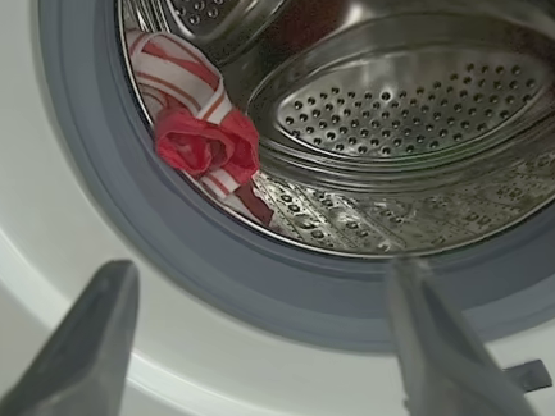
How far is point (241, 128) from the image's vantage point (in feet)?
1.477

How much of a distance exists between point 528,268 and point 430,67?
383 millimetres

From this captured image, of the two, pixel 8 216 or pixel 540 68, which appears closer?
pixel 8 216

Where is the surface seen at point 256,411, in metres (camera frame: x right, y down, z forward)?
(-0.015, 0.143, 0.435)

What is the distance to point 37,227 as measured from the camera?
391mm

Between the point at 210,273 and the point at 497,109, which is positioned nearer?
the point at 210,273

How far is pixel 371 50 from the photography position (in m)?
0.695

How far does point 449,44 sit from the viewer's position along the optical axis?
68.4 centimetres

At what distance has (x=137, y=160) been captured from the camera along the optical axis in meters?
0.387

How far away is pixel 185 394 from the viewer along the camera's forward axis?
16.94 inches

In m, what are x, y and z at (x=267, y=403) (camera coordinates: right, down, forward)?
(-0.008, 0.137, 0.435)

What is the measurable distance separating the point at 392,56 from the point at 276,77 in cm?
13.2

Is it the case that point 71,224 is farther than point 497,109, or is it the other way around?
point 497,109

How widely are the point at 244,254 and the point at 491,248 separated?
6.26 inches

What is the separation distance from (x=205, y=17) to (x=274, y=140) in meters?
0.161

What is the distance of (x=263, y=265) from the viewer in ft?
1.375

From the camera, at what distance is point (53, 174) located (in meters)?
0.370

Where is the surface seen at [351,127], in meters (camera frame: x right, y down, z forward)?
(0.086, -0.094, 0.750)

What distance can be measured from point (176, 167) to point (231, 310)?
0.114 meters

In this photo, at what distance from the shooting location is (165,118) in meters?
0.444

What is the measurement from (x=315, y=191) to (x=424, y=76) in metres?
0.177
